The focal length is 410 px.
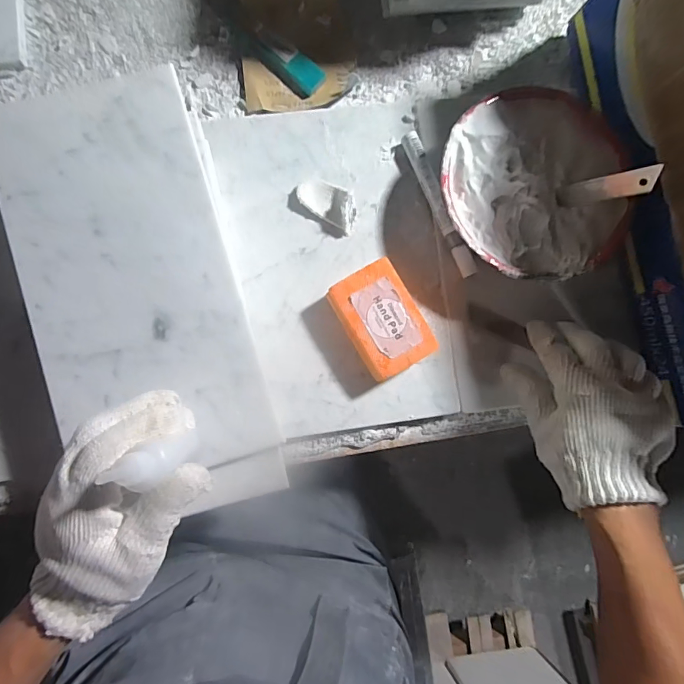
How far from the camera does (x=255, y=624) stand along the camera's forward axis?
331 millimetres

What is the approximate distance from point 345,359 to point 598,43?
37.7cm

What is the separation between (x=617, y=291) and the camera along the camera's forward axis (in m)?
0.432

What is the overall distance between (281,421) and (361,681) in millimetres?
223

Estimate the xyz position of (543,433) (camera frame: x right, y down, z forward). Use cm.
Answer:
(16.2, 7.6, 35.8)

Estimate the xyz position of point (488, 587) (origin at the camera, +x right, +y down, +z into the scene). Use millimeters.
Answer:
(379, 657, 1130)

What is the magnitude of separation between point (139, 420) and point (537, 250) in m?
0.339

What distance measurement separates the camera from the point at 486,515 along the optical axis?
1190mm

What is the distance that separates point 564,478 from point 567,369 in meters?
0.087

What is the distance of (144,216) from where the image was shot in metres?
0.302

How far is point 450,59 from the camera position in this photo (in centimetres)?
45.0

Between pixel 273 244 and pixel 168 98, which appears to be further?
pixel 273 244

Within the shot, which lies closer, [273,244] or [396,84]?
[273,244]

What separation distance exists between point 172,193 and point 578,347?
0.353m

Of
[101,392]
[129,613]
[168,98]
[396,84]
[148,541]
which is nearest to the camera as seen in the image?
[148,541]

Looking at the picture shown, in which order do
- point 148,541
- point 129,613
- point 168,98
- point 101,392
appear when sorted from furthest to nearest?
point 129,613, point 168,98, point 101,392, point 148,541

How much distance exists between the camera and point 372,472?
115.5 cm

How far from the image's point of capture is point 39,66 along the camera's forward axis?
1.250 feet

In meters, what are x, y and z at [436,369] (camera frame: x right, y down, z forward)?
(0.083, 0.026, 0.391)

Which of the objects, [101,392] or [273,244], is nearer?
[101,392]

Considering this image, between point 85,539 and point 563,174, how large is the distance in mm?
443

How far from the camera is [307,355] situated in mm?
375

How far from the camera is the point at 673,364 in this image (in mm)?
397
